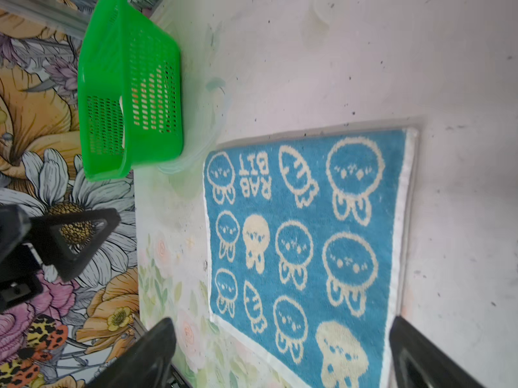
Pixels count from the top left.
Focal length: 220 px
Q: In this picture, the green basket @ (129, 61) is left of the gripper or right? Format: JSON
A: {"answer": "left"}
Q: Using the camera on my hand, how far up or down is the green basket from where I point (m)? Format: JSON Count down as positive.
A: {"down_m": -0.118}
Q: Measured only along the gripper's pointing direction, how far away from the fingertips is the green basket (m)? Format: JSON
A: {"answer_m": 0.287}
